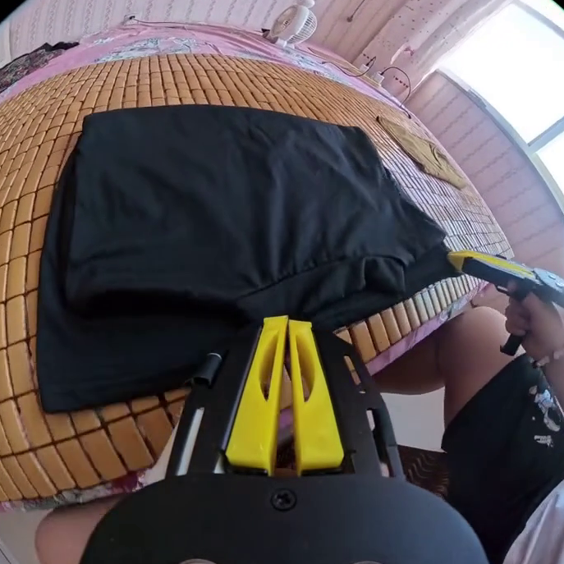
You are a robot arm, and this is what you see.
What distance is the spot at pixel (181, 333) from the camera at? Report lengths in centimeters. 17.1 centimeters
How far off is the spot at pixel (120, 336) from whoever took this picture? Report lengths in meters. 0.153 meters
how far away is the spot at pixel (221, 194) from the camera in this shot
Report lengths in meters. 0.247 meters
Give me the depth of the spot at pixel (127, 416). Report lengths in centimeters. 13.4 centimeters
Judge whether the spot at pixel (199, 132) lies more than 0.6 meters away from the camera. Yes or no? No
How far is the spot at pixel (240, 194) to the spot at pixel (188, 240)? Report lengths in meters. 0.085 meters
